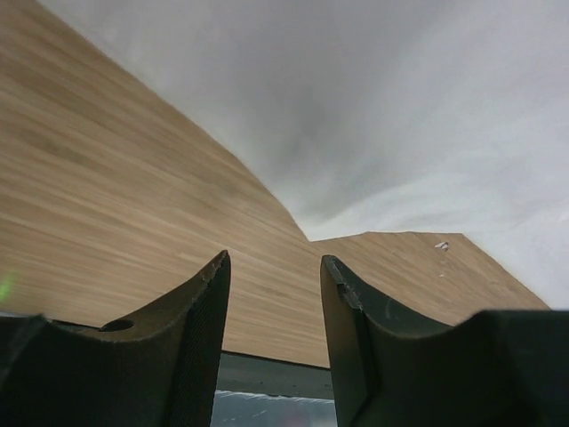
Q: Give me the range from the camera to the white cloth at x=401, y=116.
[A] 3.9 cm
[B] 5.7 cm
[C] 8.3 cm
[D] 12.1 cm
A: D
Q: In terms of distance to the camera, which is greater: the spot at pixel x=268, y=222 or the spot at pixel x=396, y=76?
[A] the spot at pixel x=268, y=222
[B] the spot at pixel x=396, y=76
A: A
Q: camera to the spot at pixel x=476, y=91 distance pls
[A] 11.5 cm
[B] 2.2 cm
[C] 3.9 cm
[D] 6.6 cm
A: A
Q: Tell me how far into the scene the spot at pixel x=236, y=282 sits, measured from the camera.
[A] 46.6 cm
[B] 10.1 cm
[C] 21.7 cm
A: C
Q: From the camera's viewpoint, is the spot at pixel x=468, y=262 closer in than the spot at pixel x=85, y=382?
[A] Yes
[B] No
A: B
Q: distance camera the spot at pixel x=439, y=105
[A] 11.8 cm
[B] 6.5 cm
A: A
